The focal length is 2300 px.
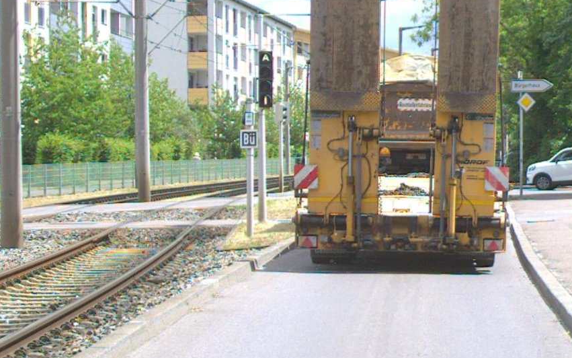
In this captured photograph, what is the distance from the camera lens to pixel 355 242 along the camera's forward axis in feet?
89.2

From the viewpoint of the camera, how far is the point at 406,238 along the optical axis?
27176 millimetres

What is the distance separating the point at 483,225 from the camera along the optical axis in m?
27.0

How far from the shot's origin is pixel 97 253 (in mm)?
35064

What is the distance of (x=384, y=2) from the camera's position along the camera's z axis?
2690 cm
